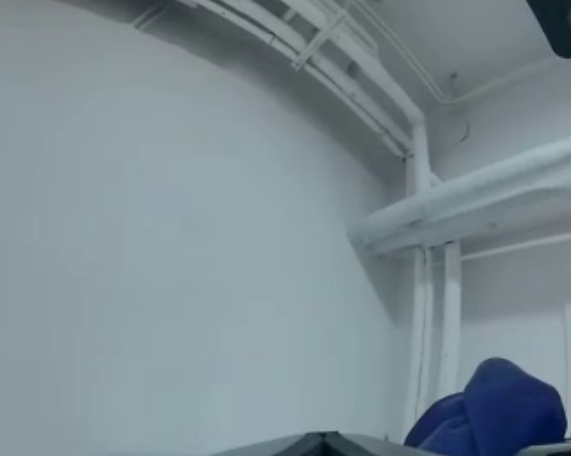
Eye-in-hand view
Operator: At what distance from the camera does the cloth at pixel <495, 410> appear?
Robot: Its depth is about 0.4 ft.
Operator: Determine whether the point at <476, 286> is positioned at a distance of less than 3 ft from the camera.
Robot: No
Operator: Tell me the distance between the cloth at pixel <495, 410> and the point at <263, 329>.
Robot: About 3.6 ft.
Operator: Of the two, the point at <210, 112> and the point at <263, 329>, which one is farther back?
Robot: My answer is the point at <210, 112>.
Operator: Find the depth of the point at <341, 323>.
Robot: Maybe 4.5 ft.
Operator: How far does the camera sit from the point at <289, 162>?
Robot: Depth: 5.1 ft.
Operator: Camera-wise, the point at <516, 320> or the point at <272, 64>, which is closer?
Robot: The point at <516, 320> is closer to the camera.
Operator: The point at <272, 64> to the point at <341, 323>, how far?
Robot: Roughly 5.6 ft.
